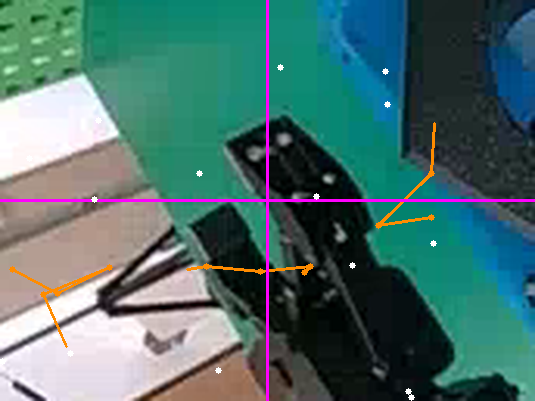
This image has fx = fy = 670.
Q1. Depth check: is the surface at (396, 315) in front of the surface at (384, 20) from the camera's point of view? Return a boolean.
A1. True

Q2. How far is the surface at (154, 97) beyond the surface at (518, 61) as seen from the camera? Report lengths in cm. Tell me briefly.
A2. Something like 55.9 cm.

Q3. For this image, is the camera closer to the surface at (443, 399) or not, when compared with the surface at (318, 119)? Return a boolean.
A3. True

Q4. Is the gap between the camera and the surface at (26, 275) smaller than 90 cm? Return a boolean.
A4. False

